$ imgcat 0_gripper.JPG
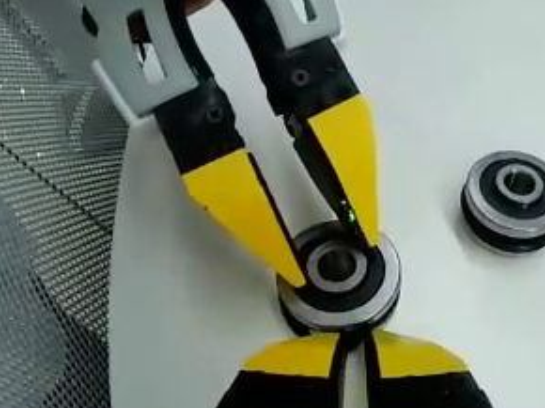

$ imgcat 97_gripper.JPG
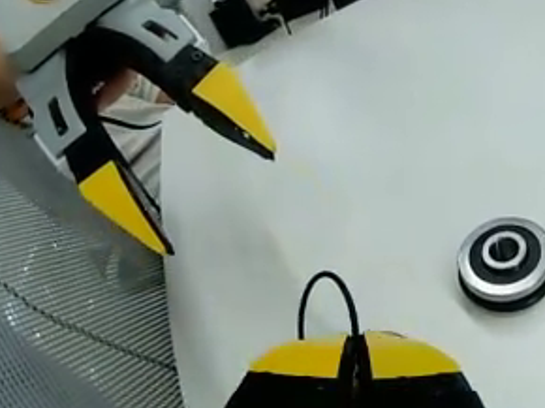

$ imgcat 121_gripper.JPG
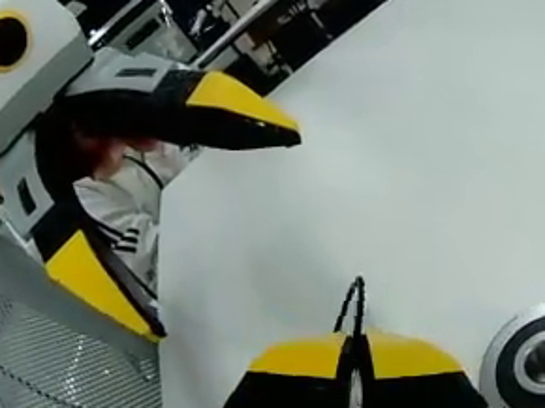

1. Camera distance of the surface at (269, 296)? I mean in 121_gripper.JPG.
22.8 cm
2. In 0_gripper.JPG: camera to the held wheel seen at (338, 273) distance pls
12.8 cm
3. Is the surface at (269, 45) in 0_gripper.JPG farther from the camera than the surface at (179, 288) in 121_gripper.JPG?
no
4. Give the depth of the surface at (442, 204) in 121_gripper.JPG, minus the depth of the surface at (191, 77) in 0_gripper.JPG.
6.9 cm
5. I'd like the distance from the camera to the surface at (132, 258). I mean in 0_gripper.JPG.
17.5 cm
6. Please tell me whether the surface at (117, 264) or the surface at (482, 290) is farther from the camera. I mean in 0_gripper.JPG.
the surface at (117, 264)
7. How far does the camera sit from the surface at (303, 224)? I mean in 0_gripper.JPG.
16.7 cm
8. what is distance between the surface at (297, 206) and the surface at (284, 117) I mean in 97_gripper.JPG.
13.8 cm
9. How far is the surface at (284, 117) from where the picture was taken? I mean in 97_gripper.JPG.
37.8 cm
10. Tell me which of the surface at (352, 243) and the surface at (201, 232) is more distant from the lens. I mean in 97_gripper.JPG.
the surface at (201, 232)
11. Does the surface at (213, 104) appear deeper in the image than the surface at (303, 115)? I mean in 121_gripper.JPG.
no
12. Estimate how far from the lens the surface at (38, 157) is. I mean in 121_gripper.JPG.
16.9 cm
